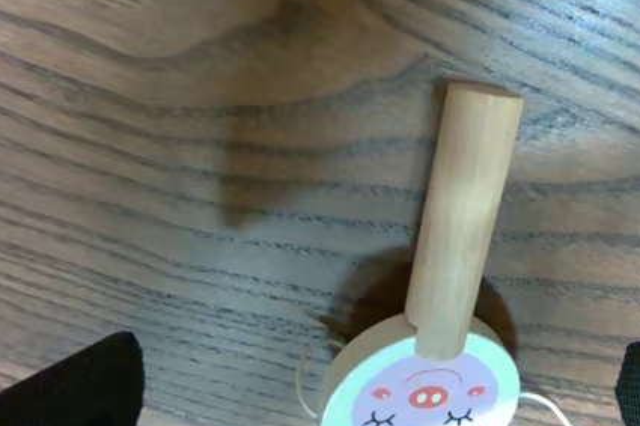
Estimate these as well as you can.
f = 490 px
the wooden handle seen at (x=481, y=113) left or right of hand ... Right
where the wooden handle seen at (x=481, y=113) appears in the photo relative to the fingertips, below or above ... Above
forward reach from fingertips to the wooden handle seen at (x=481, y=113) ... 2.3 cm
